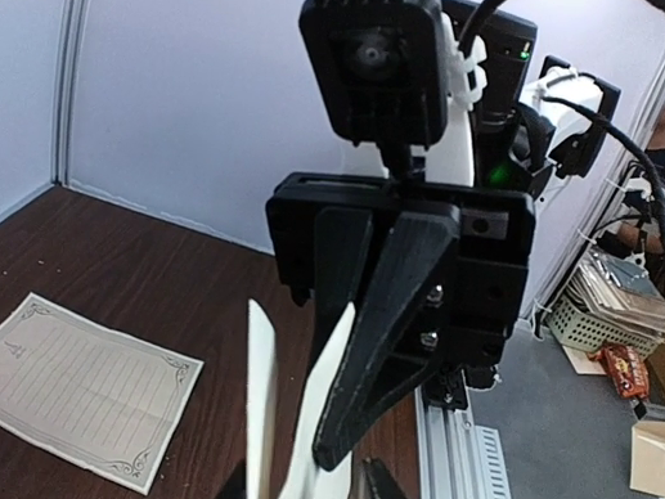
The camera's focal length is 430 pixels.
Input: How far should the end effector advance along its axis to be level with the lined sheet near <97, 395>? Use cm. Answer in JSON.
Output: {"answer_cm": 25.3}
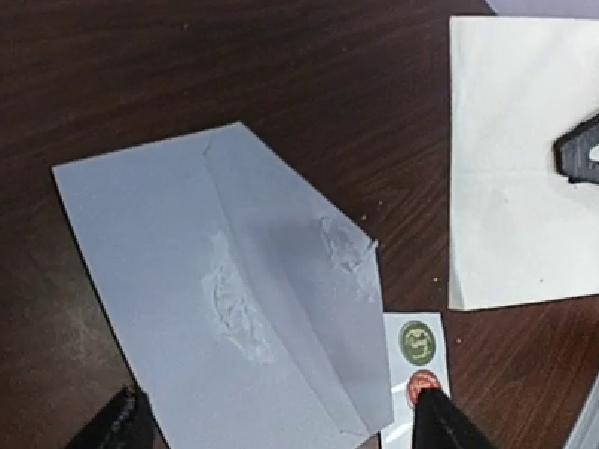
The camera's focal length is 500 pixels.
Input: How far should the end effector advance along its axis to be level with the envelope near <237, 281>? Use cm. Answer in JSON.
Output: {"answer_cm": 16.2}
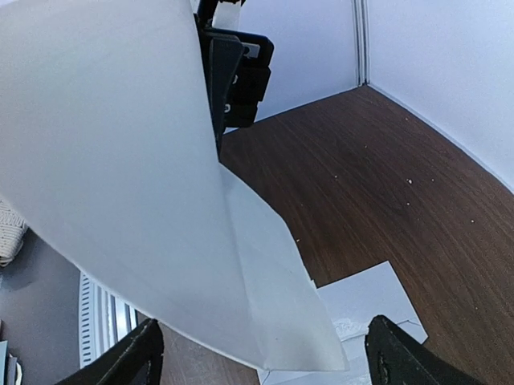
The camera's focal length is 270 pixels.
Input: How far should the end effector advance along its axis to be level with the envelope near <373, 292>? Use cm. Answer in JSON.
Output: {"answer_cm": 18.7}
